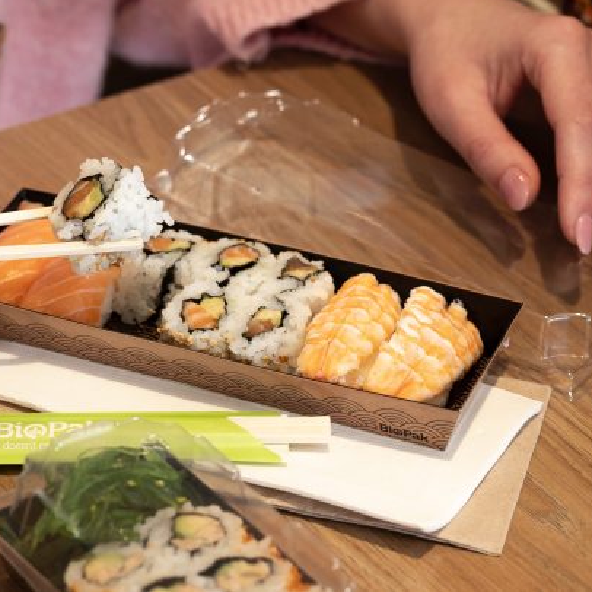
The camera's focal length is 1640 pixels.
camera to the salmon nigiri at (10, 271) distance pls
[A] 377 mm [B] 1060 mm [C] 632 mm
Answer:
C
Depth-wise, which is further back, the transparent plastic lid at (382, 213) or the inside-out sushi roll at (108, 204)?
[A] the inside-out sushi roll [B] the transparent plastic lid
Answer:
B
Find the distance between the sushi tray at (248, 374) and the camera.
[A] 353 mm [B] 587 mm
Answer:
B
Between the white paper napkin at (304, 471) and the point at (215, 86), how much farther out is the latter?
[A] 406 mm [B] 235 mm
Answer:
B
how far the salmon nigiri at (10, 271) from the inside-out sushi roll at (108, 204)
[A] 131 mm [B] 279 mm [C] 62 mm [D] 595 mm
Answer:
C
What depth does the camera see the point at (401, 376) at?
[A] 2589 mm [B] 274 mm [C] 579 mm [D] 1225 mm
Answer:
C
Distance of the point at (544, 395) from the lens?
[A] 382 mm [B] 613 mm
Answer:
B
Find the distance between the transparent plastic lid at (382, 213) and the white paper napkin at (304, 471).
[A] 819 mm [B] 179 mm [C] 1751 mm [D] 383 mm
Answer:
B
